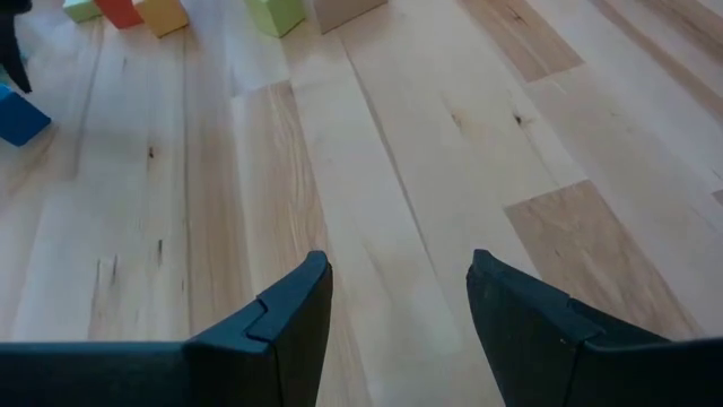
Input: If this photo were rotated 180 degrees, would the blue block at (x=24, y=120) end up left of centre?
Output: no
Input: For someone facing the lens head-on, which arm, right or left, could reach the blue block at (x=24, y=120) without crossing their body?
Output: right
